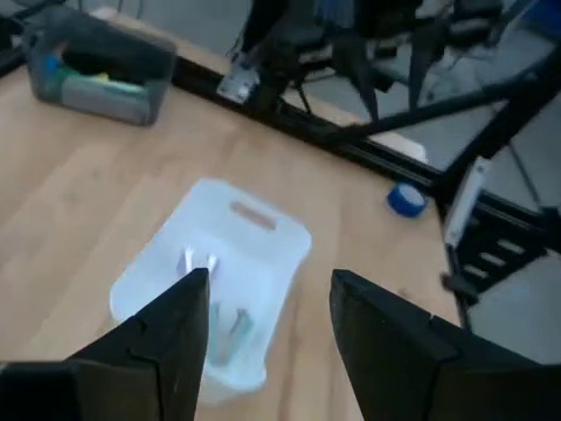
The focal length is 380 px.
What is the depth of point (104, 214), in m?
0.446
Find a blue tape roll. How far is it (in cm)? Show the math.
Location: (407, 200)
Edges: (394, 187), (420, 214)
Apparent size = sqrt((420 - 394)^2 + (214 - 187)^2) = 37 px
Actual size: about 6.0 cm
Depth = focal length * actual size / apparent size = 380 * 6.0 / 37 = 61.6 cm
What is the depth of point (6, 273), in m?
0.364
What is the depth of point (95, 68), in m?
0.569
